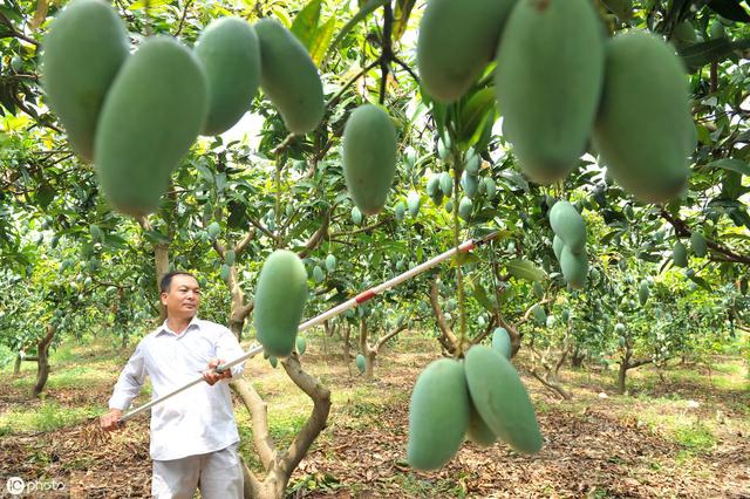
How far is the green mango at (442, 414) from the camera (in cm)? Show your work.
Endpoints: (442, 358), (437, 468)
Real size ≈ 10.7 cm
Size in pixels = √((442 − 437)² + (468 − 358)²) = 110 px
Focal length ≈ 580 px
Depth = focal length × real size ÷ size in pixels = 580 × 10.7 ÷ 110 = 56.4 cm
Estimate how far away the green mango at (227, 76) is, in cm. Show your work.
Endpoints: (224, 17), (234, 126)
Real size ≈ 7.8 cm
Size in pixels = √((234 − 224)² + (126 − 17)²) = 109 px
Depth = focal length × real size ÷ size in pixels = 580 × 7.8 ÷ 109 = 41.5 cm
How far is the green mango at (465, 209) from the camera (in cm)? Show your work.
Endpoints: (467, 197), (463, 219)
Real size ≈ 7.5 cm
Size in pixels = √((467 − 463)² + (219 − 197)²) = 22 px
Depth = focal length × real size ÷ size in pixels = 580 × 7.5 ÷ 22 = 197.7 cm
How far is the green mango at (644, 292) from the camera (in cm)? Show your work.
Endpoints: (643, 279), (643, 305)
Real size ≈ 14.8 cm
Size in pixels = 305 − 279 = 26 px
Depth = focal length × real size ÷ size in pixels = 580 × 14.8 ÷ 26 = 330.2 cm
